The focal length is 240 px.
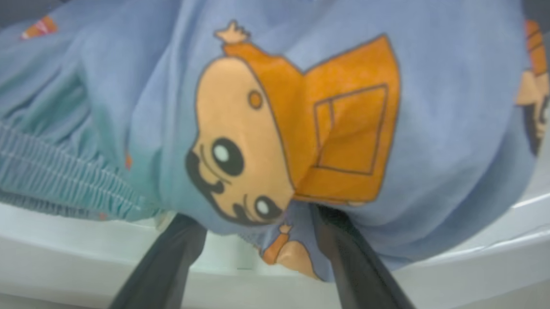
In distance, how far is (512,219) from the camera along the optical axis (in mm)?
110

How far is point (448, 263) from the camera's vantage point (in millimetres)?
128

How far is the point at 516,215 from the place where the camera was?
10.8 cm

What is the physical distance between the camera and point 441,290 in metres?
0.177

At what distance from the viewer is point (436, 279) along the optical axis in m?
0.152

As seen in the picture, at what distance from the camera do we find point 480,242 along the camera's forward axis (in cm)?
11.7
